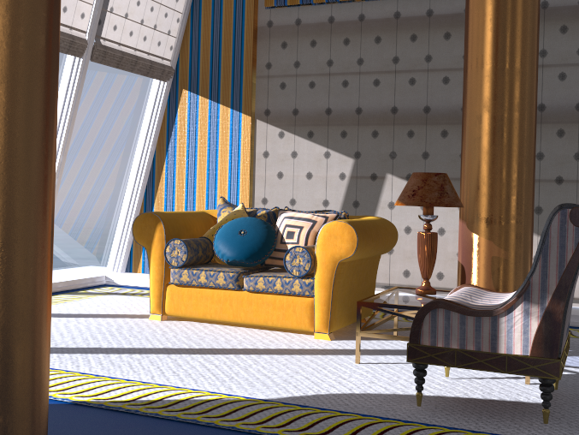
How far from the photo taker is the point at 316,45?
7481 millimetres

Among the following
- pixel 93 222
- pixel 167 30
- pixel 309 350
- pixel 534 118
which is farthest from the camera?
pixel 93 222

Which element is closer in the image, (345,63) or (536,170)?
(536,170)

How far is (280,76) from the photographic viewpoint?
301 inches

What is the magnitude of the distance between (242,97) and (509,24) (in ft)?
11.0

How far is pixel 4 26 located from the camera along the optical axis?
1171mm

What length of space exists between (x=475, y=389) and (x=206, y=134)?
4694mm

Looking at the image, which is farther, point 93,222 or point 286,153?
point 93,222

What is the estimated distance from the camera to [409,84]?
7136 millimetres

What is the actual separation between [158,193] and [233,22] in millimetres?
1972

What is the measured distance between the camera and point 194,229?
6.08m

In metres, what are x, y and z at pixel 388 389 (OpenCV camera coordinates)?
(0.51, 0.88, 3.92)

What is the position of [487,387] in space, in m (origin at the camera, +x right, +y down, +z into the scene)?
(1.04, 0.89, 4.03)

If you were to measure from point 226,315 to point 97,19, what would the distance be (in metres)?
3.01

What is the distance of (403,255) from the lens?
7.19 m

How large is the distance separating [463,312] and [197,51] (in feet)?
17.4

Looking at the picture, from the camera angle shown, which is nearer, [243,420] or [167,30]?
[243,420]

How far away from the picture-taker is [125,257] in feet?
27.1

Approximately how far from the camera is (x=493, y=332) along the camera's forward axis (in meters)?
3.40

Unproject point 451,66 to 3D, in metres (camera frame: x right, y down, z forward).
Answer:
(1.49, -1.39, 6.98)

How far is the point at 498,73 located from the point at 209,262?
2.57 meters

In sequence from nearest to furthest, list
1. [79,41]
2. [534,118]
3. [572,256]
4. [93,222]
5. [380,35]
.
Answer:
[572,256] → [534,118] → [79,41] → [380,35] → [93,222]

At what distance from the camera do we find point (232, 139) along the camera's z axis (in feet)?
25.6
